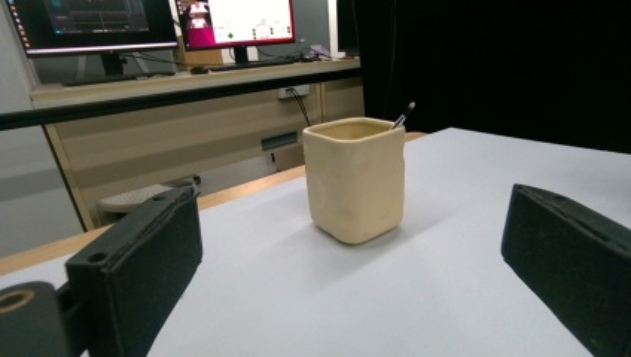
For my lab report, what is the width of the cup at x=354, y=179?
about 9.4 centimeters
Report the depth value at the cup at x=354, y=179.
about 28.6 centimeters
